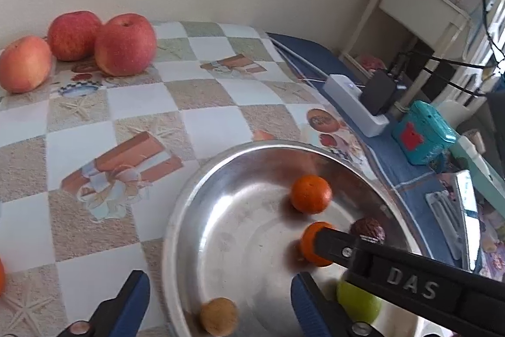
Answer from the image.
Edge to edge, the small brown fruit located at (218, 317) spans 0.024 m.
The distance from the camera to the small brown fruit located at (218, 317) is 0.152 m.
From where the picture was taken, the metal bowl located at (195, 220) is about 0.188 m away.
